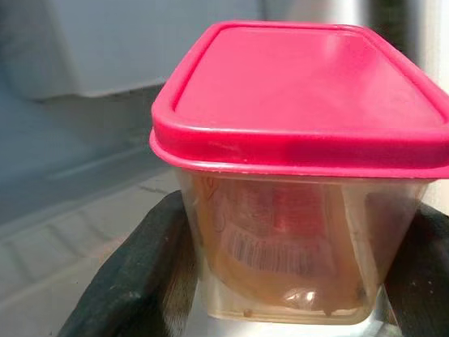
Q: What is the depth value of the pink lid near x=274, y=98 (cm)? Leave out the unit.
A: 6.8
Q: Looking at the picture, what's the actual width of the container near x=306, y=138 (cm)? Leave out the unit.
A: 6.5
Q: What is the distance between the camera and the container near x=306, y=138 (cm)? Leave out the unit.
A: 5.5
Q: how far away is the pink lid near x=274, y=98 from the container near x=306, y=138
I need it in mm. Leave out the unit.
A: 16
